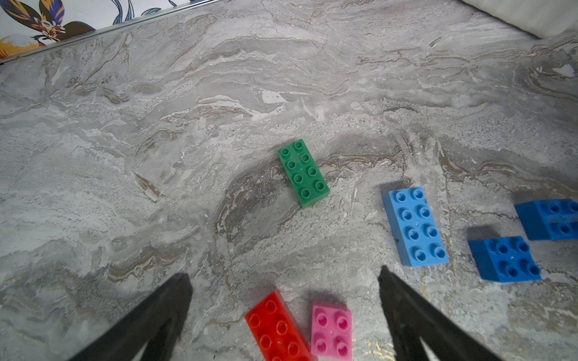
Query: Suppose the long blue brick at pixel (x=414, y=228) gets bumped rightward in the photo. Does that move it toward the centre? Format: JSON
Result: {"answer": "no"}
Query: Seen from the camera, in which direction would pushing the long blue brick at pixel (x=414, y=228) sideways first bring it nearer to the green brick at pixel (x=308, y=182): right or left? Format: JSON
Result: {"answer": "left"}
